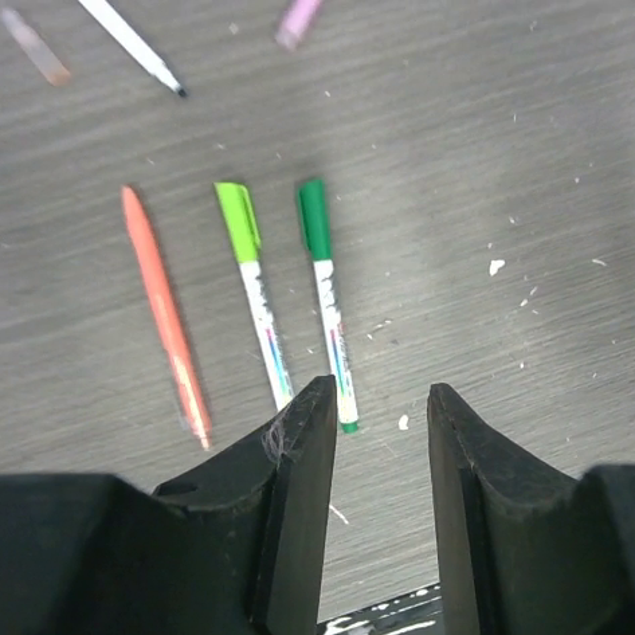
Input: Which is nearer to bumping into the top border of the picture: the white pen located at (x=171, y=81) or the light green pen located at (x=232, y=195)?
Output: the white pen
Input: Suppose each object is pasted where the other one was. Is the pink pen located at (x=290, y=32) now to the right or left of the white pen located at (x=171, y=81)?
Output: left
Input: Switching this landscape shot to portrait by rotating it 90 degrees to the right, is the pink pen located at (x=290, y=32) above or below the white pen located at (x=171, y=81)?
Output: below
